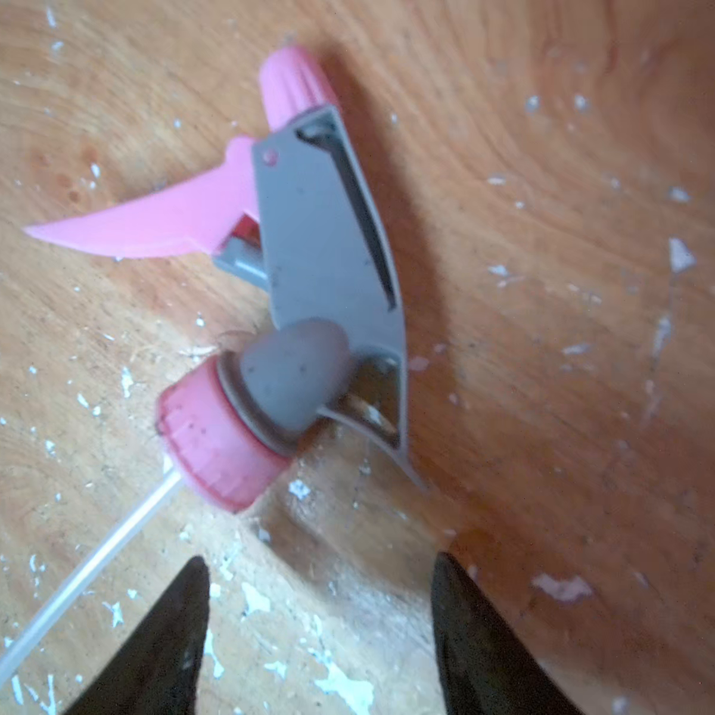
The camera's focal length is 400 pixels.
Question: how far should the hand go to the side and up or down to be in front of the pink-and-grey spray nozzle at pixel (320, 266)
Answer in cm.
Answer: left by 0.1 centimeters and up by 6.4 centimeters

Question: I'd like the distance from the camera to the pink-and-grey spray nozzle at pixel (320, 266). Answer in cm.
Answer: ~8.6 centimeters

